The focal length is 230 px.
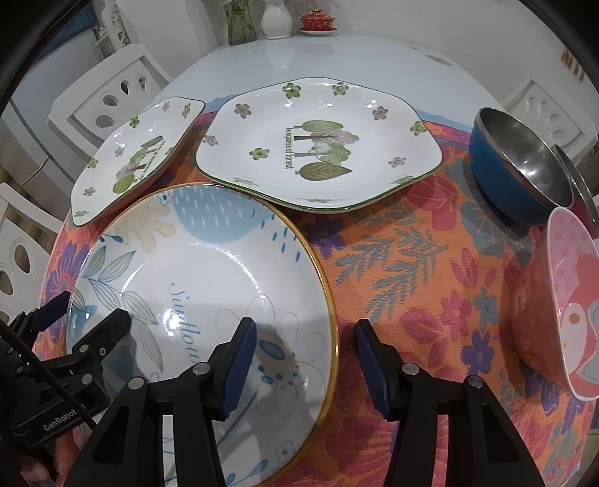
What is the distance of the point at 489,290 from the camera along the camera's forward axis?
12.5 cm

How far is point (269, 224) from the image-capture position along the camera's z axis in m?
0.128

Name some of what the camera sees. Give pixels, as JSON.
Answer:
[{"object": "blue bowl", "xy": [523, 168]}, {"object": "white vase", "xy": [276, 20]}, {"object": "red lidded cup", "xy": [317, 20]}, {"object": "pink bowl", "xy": [562, 322]}]

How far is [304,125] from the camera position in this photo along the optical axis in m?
0.191

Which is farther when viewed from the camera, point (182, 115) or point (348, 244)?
point (182, 115)

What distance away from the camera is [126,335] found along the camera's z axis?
12.4 centimetres

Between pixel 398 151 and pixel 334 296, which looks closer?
pixel 334 296

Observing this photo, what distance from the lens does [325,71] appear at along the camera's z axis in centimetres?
26.8

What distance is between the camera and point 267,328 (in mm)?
123

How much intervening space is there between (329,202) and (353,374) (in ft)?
0.315

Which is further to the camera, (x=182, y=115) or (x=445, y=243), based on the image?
(x=182, y=115)

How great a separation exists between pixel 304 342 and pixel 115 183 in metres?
0.269

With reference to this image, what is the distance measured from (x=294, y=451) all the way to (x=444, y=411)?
0.066m

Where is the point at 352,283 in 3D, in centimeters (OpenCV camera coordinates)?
(3.0, 1.0, 13.5)

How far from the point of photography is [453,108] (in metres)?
0.229

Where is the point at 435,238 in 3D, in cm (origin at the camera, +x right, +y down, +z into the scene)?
(9.5, -2.0, 14.3)

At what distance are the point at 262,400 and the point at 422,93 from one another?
1.365 feet

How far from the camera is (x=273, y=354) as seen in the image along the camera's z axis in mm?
117
